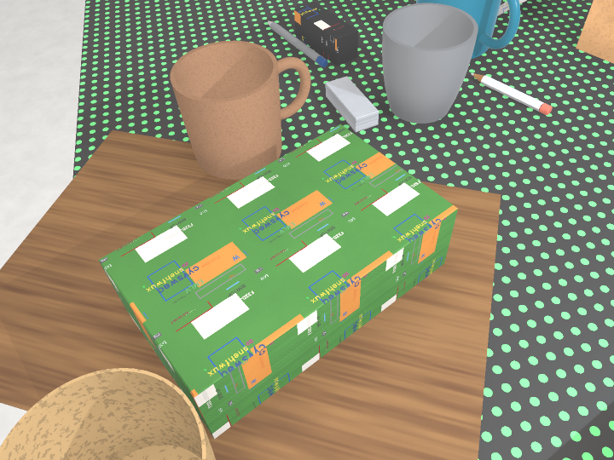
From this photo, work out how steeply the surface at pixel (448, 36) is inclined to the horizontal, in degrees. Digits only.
85
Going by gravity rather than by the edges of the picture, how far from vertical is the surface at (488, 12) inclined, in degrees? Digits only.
1
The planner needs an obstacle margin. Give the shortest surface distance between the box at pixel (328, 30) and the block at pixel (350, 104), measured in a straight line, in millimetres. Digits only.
44
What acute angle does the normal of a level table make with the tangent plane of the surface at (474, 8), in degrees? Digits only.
1
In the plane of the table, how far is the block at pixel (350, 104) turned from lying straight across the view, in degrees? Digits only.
65
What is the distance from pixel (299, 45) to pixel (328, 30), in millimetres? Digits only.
45
